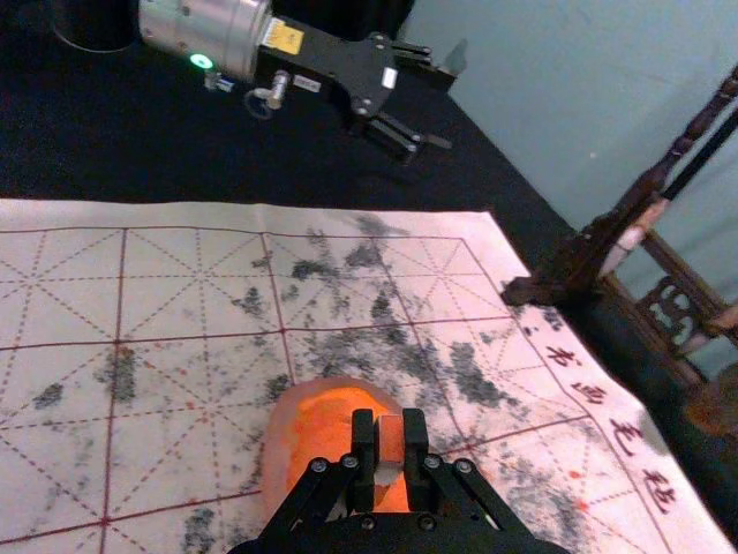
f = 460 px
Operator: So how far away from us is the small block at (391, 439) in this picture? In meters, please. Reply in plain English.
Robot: The camera is separated from the small block at (391, 439) by 0.158 m.
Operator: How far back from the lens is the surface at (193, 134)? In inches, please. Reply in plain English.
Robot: The surface at (193, 134) has a depth from the camera of 17.4 in.
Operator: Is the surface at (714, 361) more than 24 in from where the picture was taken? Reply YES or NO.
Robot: NO.
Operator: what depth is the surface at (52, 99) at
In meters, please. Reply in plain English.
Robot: The range from the camera to the surface at (52, 99) is 0.420 m.
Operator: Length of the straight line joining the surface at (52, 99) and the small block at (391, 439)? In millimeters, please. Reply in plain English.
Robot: The Euclidean distance from the surface at (52, 99) to the small block at (391, 439) measures 457 mm.
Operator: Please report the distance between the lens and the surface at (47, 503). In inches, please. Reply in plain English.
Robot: From where the picture was taken, the surface at (47, 503) is about 7.9 in away.
